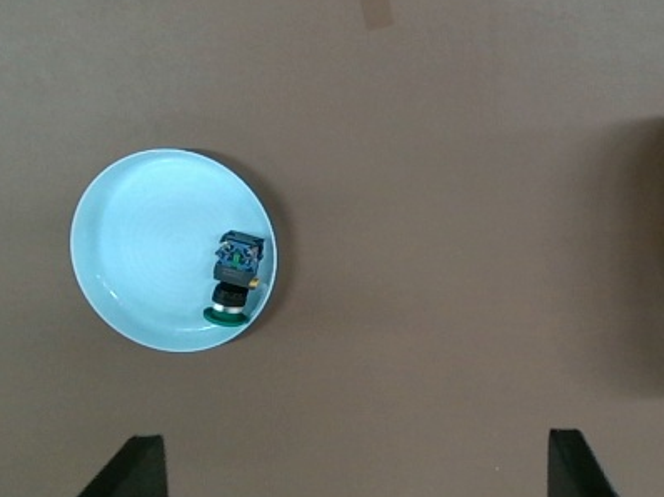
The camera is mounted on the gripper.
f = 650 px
> Distance of the light-blue plate near (147, 244) from the lens (cm)? No need to be exact.
61 cm.
> Find the distance between point (482, 137) and the light-blue plate near (147, 244). Report lengths in cm. No need to be exact.
32 cm.
> From the camera, how far is point (426, 429) (cm)? No need to be exact.
62 cm.
> For this photo, is point (594, 17) or point (54, 185) closer to the camera?
Point (594, 17).
> How far does the camera sit from point (482, 137) (cm)? No need to be exact.
54 cm.
